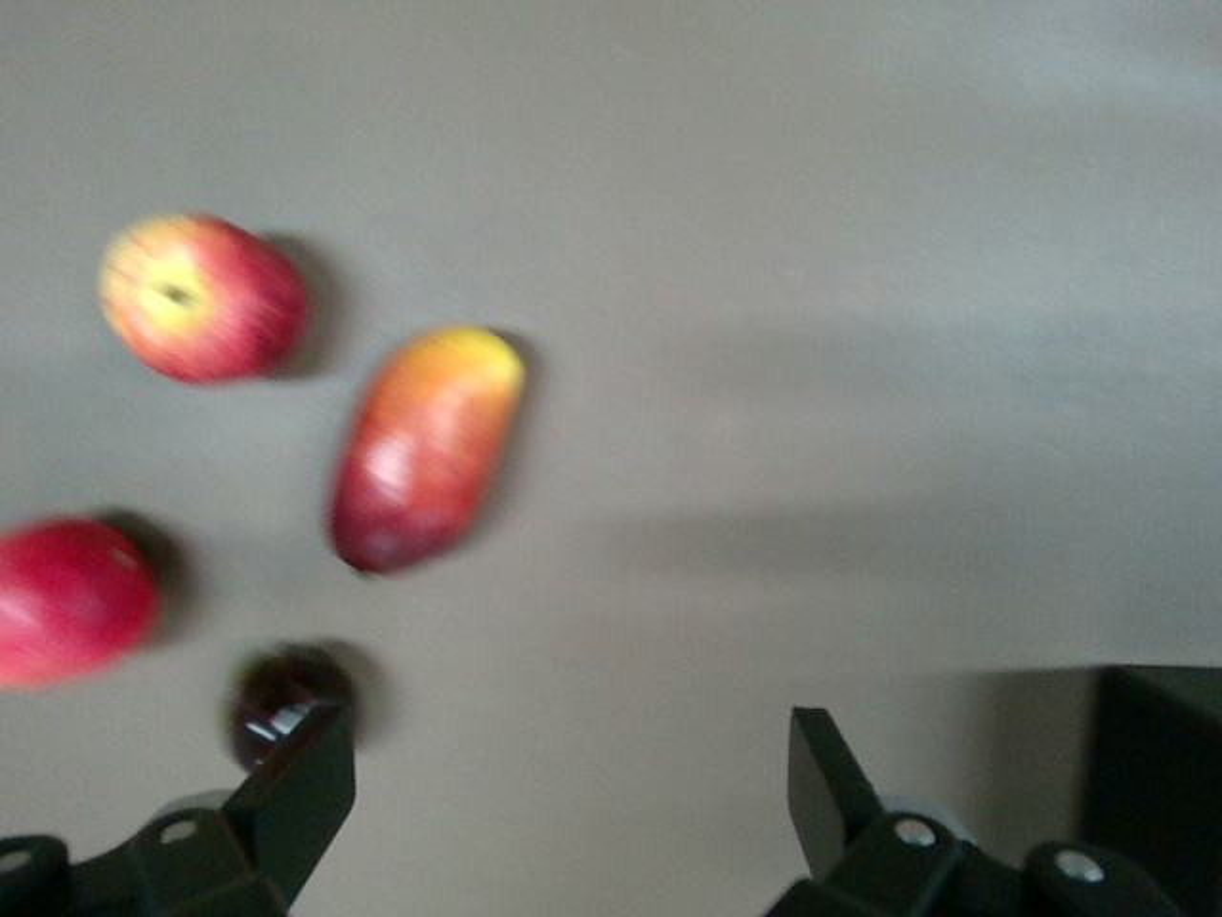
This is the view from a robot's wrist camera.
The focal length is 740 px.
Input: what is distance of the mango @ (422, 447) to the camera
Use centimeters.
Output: About 30.8 centimetres
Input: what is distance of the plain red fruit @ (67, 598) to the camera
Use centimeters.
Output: About 31.4 centimetres
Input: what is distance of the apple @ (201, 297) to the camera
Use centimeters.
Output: About 29.4 centimetres
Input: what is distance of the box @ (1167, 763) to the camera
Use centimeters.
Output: About 33.3 centimetres
